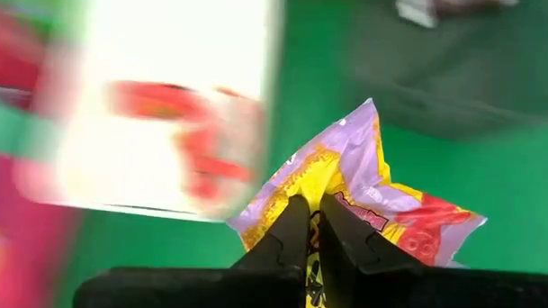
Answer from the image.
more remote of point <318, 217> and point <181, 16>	point <181, 16>
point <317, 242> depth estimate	3 in
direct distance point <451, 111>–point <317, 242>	8 in
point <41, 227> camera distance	9 in
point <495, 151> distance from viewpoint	9 in
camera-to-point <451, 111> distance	10 in
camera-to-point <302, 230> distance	3 in
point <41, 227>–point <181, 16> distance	9 in
